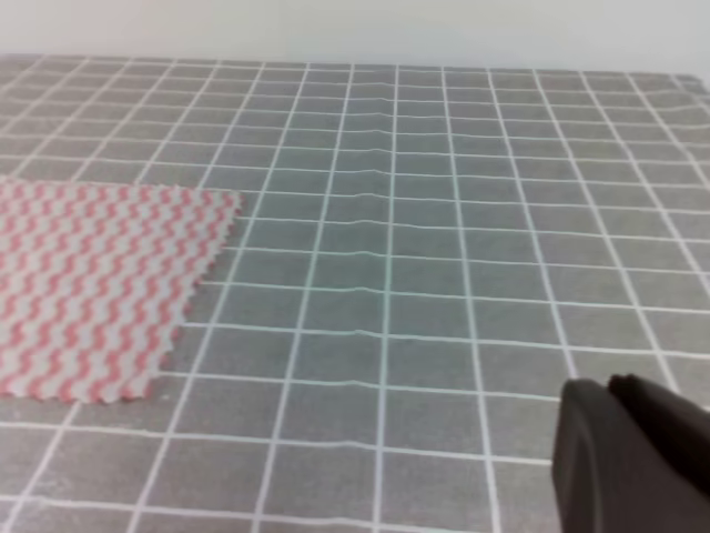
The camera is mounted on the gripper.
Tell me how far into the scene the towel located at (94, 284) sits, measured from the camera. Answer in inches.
around 16.0 inches
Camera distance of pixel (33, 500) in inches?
around 11.0 inches
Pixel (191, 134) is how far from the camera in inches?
around 23.4 inches
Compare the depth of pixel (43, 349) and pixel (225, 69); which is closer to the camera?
pixel (43, 349)
